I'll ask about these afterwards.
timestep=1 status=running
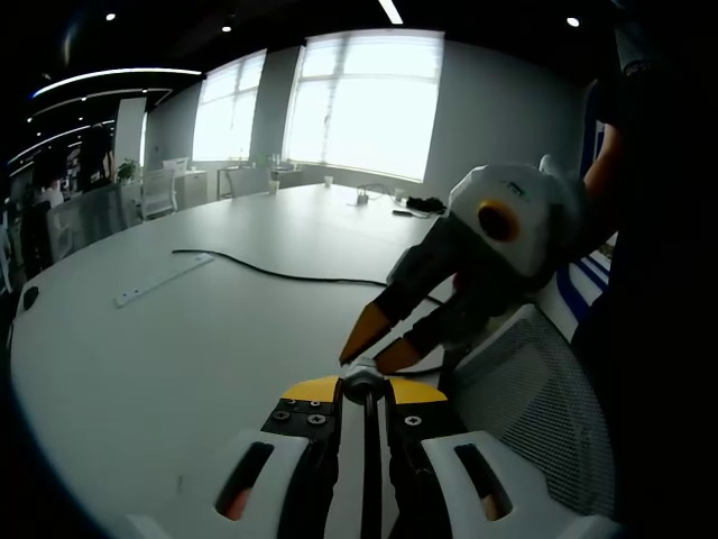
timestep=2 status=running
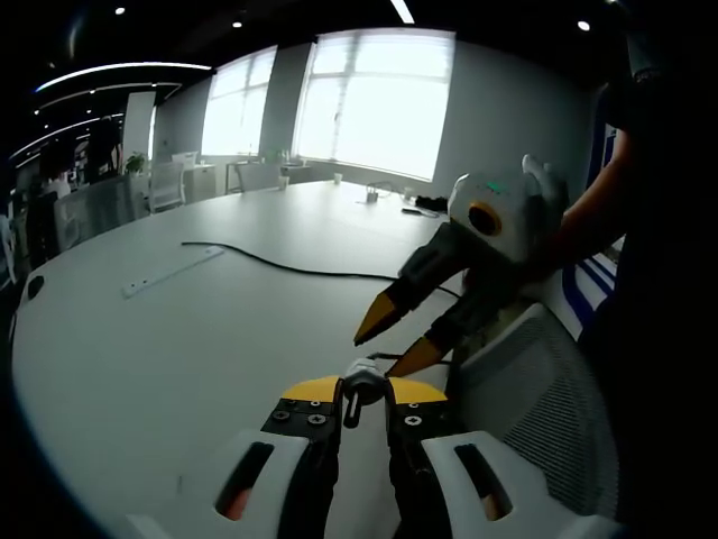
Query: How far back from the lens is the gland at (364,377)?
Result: around 10.9 cm
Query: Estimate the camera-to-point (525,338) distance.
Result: around 24.1 cm
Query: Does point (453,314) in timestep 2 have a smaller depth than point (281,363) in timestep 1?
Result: yes
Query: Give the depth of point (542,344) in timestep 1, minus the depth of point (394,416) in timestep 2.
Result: 13.0 cm
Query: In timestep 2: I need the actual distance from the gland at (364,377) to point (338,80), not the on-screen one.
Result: around 333.5 cm
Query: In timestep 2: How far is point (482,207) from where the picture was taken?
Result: around 13.8 cm
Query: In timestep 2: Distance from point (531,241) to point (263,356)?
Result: around 34.0 cm
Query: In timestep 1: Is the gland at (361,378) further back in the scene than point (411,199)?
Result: no
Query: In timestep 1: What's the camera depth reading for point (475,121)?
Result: around 183.5 cm
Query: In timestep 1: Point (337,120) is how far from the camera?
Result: around 246.5 cm
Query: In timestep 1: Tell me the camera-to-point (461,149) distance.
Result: around 201.3 cm
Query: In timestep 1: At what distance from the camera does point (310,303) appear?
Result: around 44.9 cm
